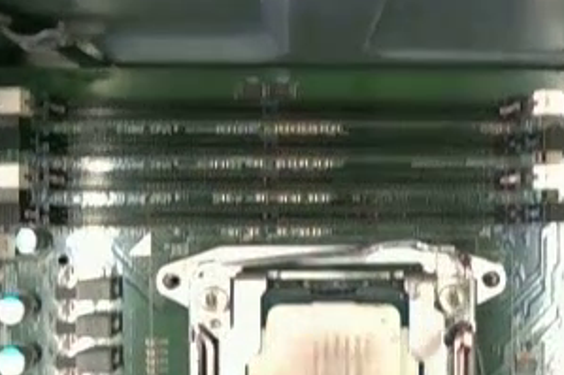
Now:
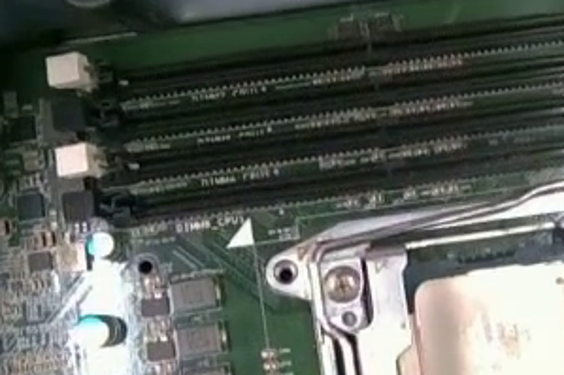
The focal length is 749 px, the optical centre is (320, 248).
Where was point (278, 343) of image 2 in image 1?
[159, 335]
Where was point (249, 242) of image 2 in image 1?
[147, 252]
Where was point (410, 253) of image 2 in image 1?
[270, 282]
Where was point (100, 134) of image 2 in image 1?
[33, 155]
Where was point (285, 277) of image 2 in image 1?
[172, 285]
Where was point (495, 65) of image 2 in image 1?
[367, 135]
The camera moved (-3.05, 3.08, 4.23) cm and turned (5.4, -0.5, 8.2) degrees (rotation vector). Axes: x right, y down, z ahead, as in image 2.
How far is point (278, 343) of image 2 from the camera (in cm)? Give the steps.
In image 1: (159, 335)
Lens distortion: small
With the camera's turn undone = (159, 335) rotated by (-5.4, 0.5, -8.2) degrees = (182, 429)
Shift in x = 182 - 278 = -96 px
Pixels from centre = 182 - 320 = -138 px
Depth = (focal length * move right - pixels from centre * move ahead) / shift = (749 * (-3.05) - (-138) * 4.23) / (-96) = (-2284.45 - (-583.74)) / (-96) = -1700.71 / (-96) = 17.7 cm
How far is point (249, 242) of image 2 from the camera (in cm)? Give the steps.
In image 1: (147, 252)
Lens distortion: small
With the camera's turn undone = (147, 252) rotated by (-5.4, 0.5, -8.2) degrees = (160, 347)
Shift in y = 347 - 242 = 105 px
Pixels from centre = 347 - 248 = 99 px
Depth = (focal length * move down - pixels from centre * move ahead) / shift = (749 * 3.08 - 99 * 4.23) / 105 = (2306.92 - 418.77) / 105 = 1888.15 / 105 = 18.0 cm
